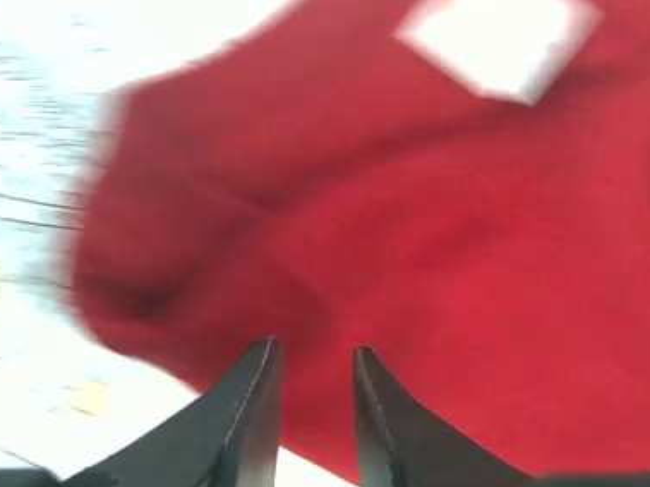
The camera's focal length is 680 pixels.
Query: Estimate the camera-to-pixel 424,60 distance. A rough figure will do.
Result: 15 cm.
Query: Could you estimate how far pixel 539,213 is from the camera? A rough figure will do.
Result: 17 cm.
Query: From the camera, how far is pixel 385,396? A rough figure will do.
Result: 11 cm.
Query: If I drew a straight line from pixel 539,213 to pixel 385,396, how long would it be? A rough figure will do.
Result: 8 cm.
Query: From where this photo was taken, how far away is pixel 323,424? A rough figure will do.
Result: 17 cm.
